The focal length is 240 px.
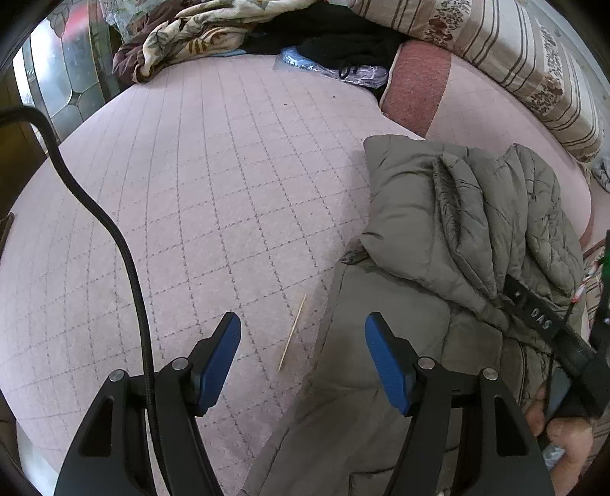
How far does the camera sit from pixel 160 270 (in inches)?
6.59

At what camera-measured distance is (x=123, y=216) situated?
0.597ft

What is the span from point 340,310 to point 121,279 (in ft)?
0.594

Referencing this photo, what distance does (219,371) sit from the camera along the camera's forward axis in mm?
76

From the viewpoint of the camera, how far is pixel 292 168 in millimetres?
248

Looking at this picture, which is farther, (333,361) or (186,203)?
(186,203)

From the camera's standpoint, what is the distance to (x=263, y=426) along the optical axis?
0.132 meters

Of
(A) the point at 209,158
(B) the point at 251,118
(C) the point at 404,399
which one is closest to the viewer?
(C) the point at 404,399

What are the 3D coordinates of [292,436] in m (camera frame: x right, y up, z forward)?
(-0.007, -0.105, 0.106)

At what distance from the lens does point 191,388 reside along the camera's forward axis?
61 mm

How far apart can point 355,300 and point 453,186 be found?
148mm

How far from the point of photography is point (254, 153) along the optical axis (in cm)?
24.8

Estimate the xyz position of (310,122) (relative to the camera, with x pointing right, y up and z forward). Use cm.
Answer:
(0.9, 19.1, 29.8)

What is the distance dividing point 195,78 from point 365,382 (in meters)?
0.524

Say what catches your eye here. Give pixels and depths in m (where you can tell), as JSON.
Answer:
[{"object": "grey-green quilted puffer jacket", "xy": [450, 244], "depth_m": 0.164}, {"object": "thin wooden stick", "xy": [292, 332], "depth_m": 0.168}, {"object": "pale pink sheet", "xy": [214, 183], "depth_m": 0.219}, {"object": "black cable", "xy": [95, 213]}]

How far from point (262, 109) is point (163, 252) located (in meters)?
0.250

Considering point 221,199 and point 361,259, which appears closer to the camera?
point 361,259

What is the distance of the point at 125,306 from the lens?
146mm
